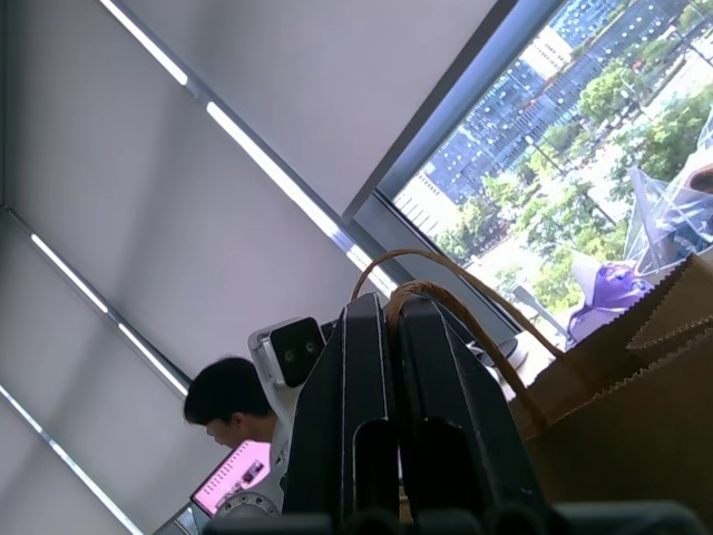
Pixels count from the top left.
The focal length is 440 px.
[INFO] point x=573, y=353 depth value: 7.9 inches.
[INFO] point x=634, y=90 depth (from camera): 37.7 inches.
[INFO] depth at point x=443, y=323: 3.2 inches.
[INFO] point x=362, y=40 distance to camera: 34.0 inches.
